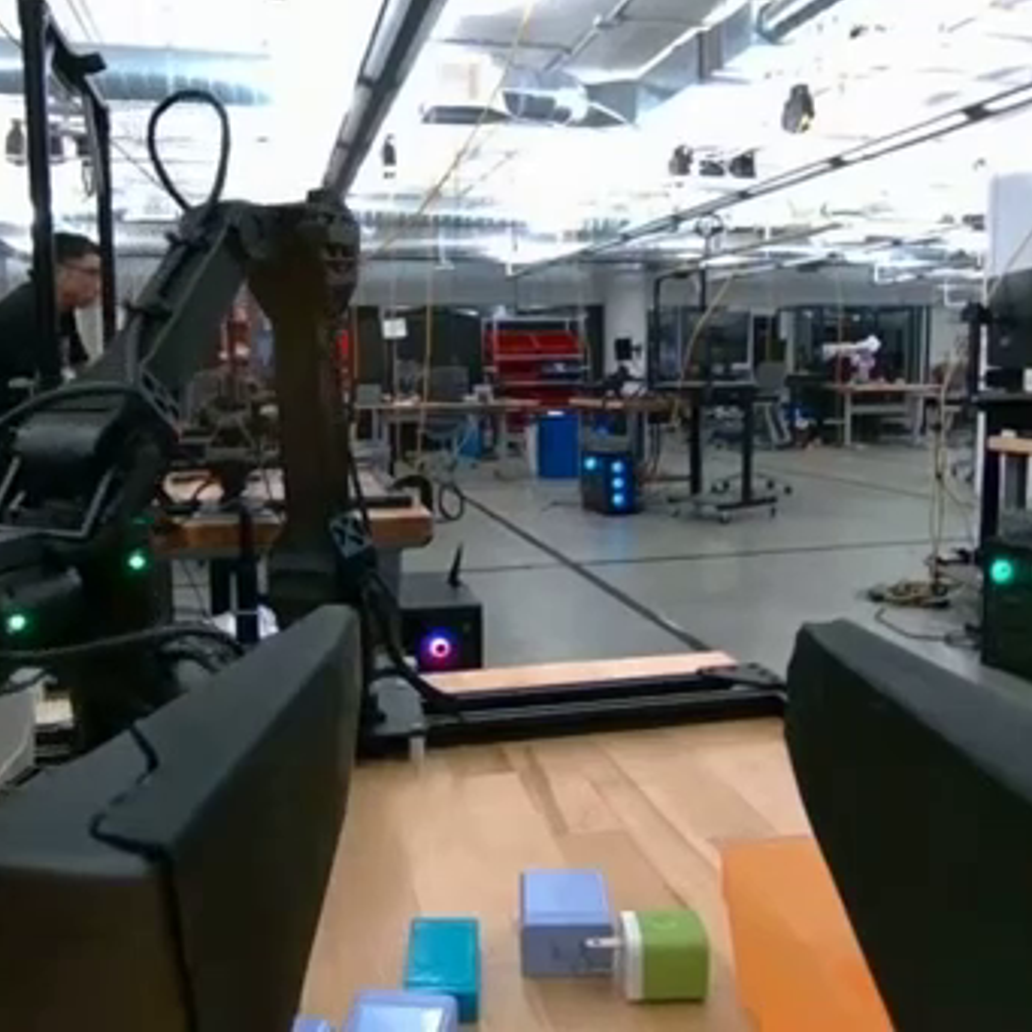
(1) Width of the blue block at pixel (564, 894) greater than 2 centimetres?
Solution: Yes
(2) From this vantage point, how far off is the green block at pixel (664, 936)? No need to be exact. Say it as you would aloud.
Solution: Forty-six centimetres
